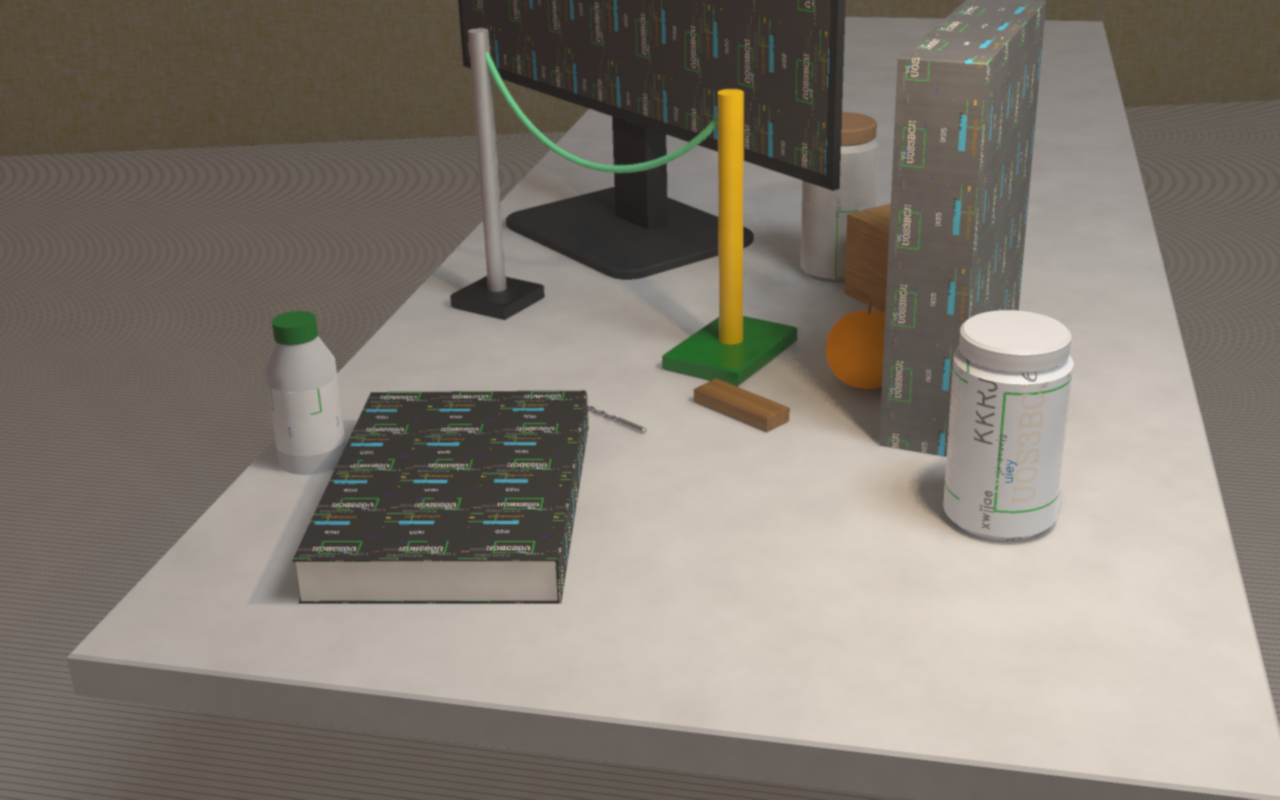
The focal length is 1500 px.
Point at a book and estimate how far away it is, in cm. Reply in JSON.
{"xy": [450, 501], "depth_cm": 95.3}
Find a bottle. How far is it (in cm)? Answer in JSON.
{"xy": [304, 396], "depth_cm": 103.0}
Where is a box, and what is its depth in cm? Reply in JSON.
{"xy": [955, 202], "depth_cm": 97.4}
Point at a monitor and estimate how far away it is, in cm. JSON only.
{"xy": [673, 95], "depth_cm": 136.1}
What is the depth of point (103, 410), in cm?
257.1
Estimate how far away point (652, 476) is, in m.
1.040
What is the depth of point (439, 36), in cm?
393.9
